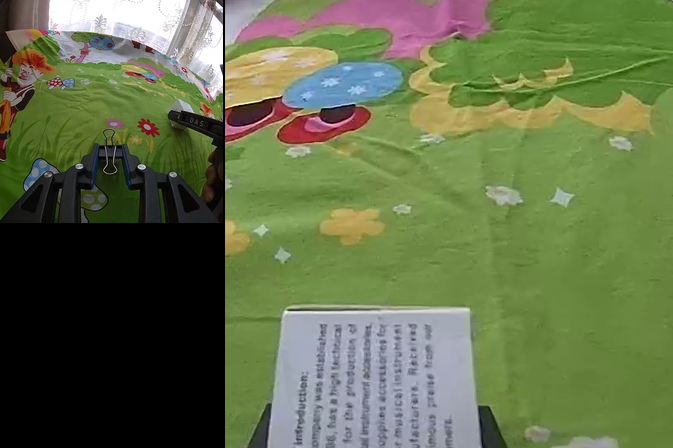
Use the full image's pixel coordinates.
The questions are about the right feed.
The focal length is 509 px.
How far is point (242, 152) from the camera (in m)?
0.206
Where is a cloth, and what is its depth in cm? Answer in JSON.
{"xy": [454, 233], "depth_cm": 16.5}
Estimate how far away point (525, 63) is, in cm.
21.6
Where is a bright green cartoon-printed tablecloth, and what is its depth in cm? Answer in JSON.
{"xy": [660, 334], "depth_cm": 13.4}
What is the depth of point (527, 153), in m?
0.182
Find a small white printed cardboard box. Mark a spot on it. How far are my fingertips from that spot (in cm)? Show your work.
Where the fingertips would meet: pixel (383, 424), depth ≈ 12.9 cm
Small white printed cardboard box: pixel (375, 407), depth ≈ 9.3 cm
Forward = object depth - fingertip depth = 9.3 - 12.9 = -3.6 cm
Right of the fingertips ≈ -0.2 cm
Down from the fingertips ≈ -1.3 cm
Distance = sqrt(forward^2 + right^2 + down^2) = sqrt((-3.6)^2 + (-0.2)^2 + (-1.3)^2) = 3.8 cm
